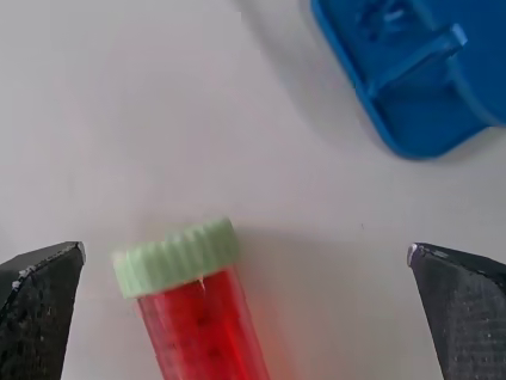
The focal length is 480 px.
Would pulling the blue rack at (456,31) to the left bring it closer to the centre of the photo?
yes
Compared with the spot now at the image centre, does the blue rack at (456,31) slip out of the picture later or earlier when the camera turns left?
earlier
